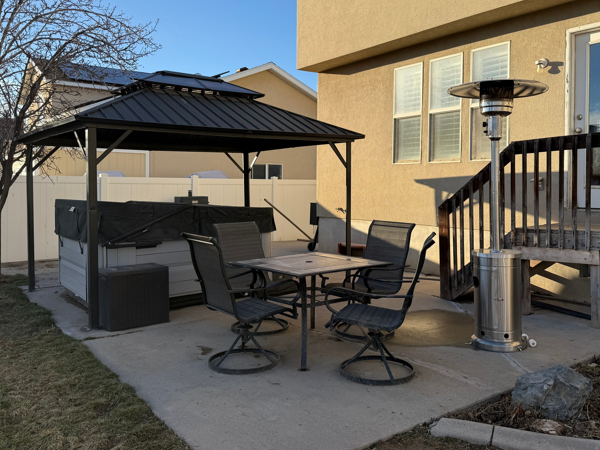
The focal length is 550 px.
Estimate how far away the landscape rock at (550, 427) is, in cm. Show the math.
Edges: (531, 423), (565, 430)
Physical span ≈ 20.6 cm
Span in the image = √((565 − 531)² + (430 − 423)²) = 35 px
Depth = focal length × physical span / span in the image = 550 × 20.6 / 35 = 323.7 cm
